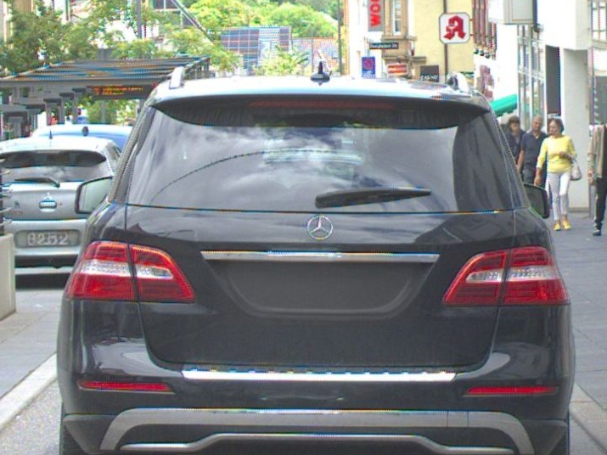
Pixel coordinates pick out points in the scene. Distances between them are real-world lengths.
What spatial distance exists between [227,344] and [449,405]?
806 mm

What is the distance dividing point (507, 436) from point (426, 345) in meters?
0.42

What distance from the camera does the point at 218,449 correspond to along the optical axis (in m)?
10.0

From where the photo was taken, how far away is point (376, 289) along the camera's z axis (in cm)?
1015

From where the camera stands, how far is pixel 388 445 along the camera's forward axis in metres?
10.0

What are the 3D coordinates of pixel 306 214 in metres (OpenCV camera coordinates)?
(0.01, -0.05, 10.06)

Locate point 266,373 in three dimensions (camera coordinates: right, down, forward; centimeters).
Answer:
(-13, 50, 1010)

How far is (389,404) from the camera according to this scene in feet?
32.9

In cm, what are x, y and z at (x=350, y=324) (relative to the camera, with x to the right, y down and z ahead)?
(16, 33, 1006)

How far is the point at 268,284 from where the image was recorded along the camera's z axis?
10035 mm

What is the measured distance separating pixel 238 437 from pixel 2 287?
11891 millimetres

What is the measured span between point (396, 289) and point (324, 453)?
62cm

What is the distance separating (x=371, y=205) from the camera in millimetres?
10118

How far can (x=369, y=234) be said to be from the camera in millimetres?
10085

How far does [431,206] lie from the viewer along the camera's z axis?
1012 centimetres

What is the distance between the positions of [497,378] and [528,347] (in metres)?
0.15

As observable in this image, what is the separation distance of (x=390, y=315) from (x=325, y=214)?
488mm

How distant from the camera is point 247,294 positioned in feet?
33.3
